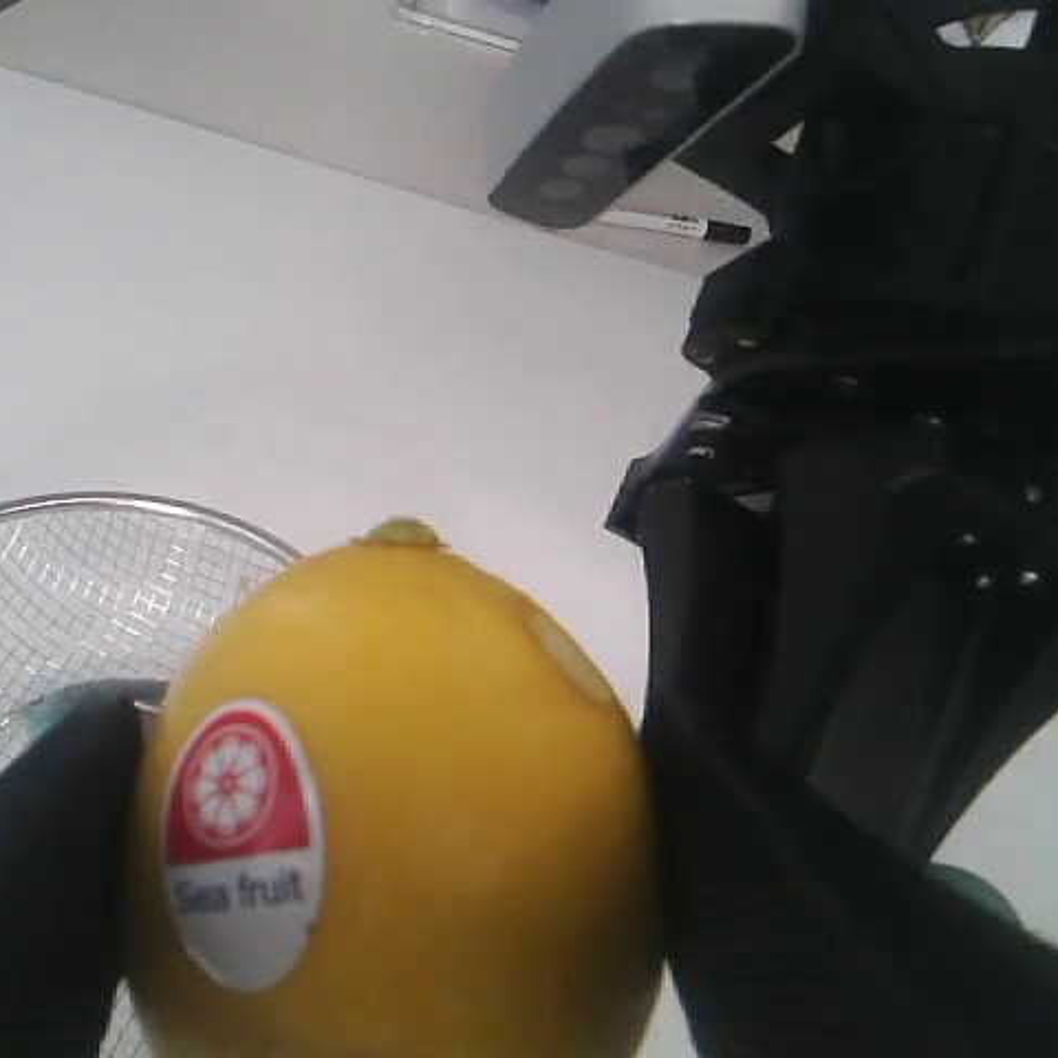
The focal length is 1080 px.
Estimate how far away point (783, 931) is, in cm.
8.0
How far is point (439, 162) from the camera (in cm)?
83.3
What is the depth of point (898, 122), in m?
0.16
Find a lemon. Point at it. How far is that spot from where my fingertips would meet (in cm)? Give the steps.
Where the fingertips would meet: pixel (393, 768), depth ≈ 12.0 cm
Lemon: pixel (428, 814), depth ≈ 9.4 cm
Forward = object depth - fingertip depth = 9.4 - 12.0 = -2.6 cm
Right of the fingertips ≈ 0.3 cm
Down from the fingertips ≈ -0.3 cm
Straight-line distance = √(forward² + right² + down²) = √((-2.6)² + 0.3² + (-0.3)²) = 2.6 cm
